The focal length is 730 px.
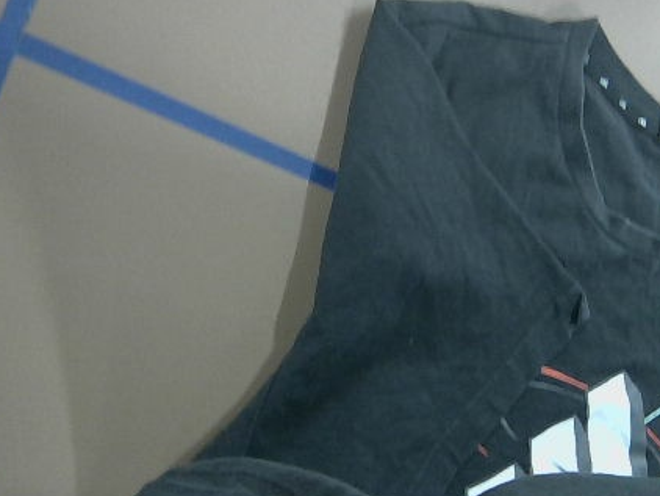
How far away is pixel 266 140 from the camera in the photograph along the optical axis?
35.1cm

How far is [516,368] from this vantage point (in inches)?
16.43

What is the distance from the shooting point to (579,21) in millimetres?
424

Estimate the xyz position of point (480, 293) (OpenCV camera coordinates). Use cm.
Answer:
(8.5, 2.6, 40.4)

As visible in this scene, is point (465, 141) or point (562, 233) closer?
point (465, 141)

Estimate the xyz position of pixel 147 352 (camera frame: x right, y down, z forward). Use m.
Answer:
(-0.080, 0.046, 0.329)

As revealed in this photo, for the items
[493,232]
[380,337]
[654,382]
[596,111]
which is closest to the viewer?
[380,337]

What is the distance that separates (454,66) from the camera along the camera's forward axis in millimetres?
391

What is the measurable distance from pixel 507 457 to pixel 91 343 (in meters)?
0.240

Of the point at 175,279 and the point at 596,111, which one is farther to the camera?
the point at 596,111

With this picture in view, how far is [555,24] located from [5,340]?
334 millimetres

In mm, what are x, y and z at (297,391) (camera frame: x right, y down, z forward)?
(-15, 70, 357)

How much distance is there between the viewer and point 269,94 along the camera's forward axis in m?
0.352

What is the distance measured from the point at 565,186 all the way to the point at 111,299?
0.263m

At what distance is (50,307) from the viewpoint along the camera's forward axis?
1.025ft

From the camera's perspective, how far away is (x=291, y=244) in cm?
35.7

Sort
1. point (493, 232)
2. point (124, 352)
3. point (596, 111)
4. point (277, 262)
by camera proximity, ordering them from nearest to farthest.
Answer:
point (124, 352) → point (277, 262) → point (493, 232) → point (596, 111)

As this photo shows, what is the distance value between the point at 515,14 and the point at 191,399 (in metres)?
0.273

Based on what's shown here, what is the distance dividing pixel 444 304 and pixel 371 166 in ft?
0.285

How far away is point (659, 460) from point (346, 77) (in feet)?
1.088

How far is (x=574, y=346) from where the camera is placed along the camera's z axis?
1.440 ft

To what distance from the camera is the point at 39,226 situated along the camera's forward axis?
0.310 meters

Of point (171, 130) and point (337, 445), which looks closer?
point (171, 130)
